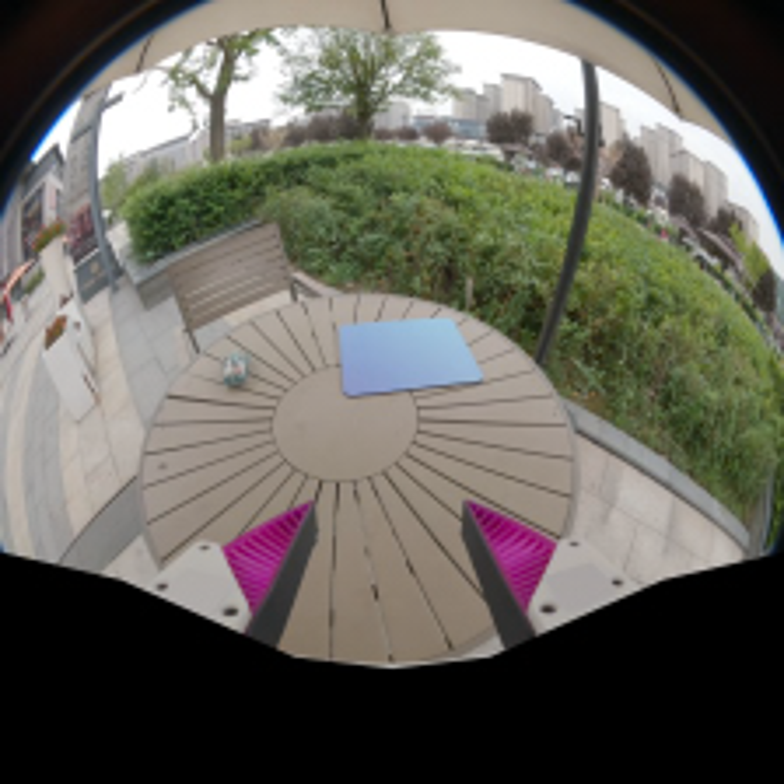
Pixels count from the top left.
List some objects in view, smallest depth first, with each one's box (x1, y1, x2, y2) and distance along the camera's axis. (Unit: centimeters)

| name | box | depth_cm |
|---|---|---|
| black metal pole | [536, 60, 598, 368] | 59.8 |
| blue rectangular mat | [340, 318, 483, 396] | 61.8 |
| brown slatted chair | [168, 224, 329, 354] | 102.2 |

